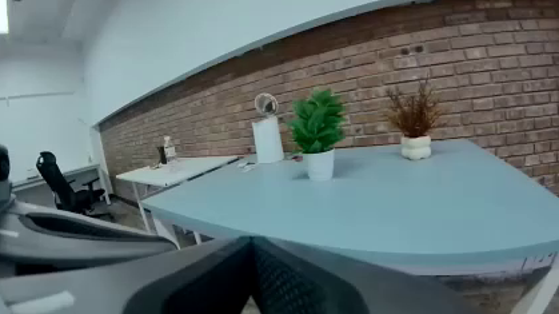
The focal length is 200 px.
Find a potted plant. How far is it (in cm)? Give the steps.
Location: (316, 128)
Endpoints: (292, 134), (343, 134)
Size in pixels = 343 − 292 = 51 px
Real size ≈ 15.1 cm
Depth = focal length × real size / size in pixels = 200 × 15.1 / 51 = 59.2 cm
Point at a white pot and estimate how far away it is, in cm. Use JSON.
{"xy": [416, 147], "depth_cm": 56.7}
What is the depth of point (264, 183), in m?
0.68
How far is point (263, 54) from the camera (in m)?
1.15
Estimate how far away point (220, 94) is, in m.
1.38
